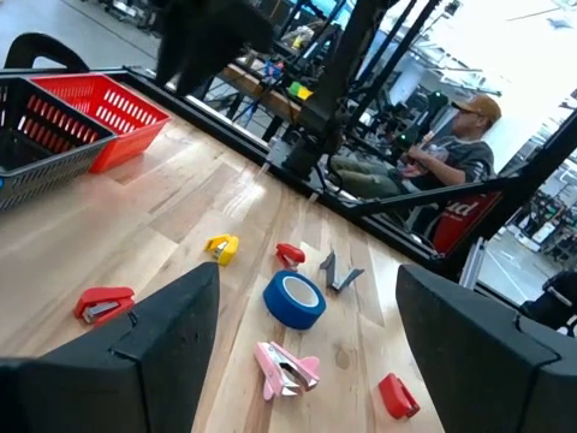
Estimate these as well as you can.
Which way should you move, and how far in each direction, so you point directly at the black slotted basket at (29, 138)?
left 10.2 in and up 0.0 in

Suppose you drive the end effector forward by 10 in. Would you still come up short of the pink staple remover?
no

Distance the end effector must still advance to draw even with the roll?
about 9.5 in

